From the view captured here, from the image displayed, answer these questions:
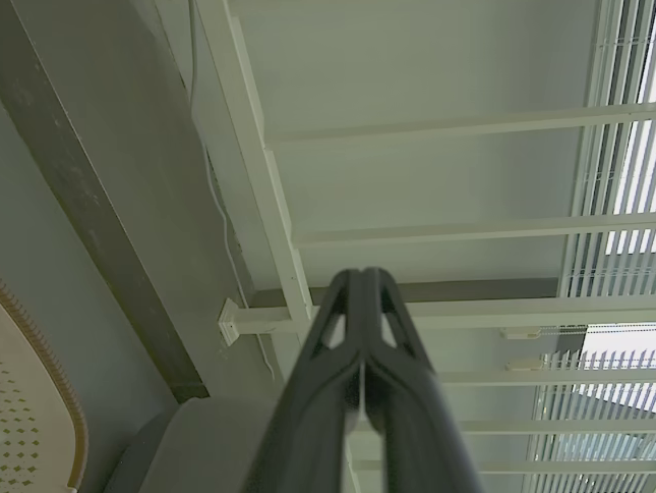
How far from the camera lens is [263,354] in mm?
1219

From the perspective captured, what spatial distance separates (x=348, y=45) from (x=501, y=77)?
0.282 m

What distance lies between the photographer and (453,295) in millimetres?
1179

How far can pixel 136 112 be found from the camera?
29.25 inches

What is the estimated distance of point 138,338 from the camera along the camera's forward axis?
82.5 cm

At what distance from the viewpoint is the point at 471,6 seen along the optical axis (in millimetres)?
826

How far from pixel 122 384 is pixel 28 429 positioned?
0.287m

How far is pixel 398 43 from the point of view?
0.873 metres

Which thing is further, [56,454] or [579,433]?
[579,433]

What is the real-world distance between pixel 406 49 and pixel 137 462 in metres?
0.784

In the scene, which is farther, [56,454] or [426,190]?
[426,190]

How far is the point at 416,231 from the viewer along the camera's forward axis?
818 mm

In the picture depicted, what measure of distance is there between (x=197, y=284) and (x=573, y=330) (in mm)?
765

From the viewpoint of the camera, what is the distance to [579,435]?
1170 mm

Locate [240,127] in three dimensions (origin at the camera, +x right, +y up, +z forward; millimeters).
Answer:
(-125, 170, 717)

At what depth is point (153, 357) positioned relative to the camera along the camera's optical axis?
85.6 centimetres

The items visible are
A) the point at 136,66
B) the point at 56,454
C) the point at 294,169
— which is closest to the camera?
the point at 56,454

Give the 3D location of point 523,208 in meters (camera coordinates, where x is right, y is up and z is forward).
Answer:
(0.422, 0.084, 1.062)

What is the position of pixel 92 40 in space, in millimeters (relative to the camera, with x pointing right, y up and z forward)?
(-305, 267, 650)

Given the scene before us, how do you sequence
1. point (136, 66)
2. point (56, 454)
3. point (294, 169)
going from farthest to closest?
point (294, 169) → point (136, 66) → point (56, 454)

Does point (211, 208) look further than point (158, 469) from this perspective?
Yes

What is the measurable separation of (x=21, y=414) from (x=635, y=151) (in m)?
0.982

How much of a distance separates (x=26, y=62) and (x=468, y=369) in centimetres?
104.7
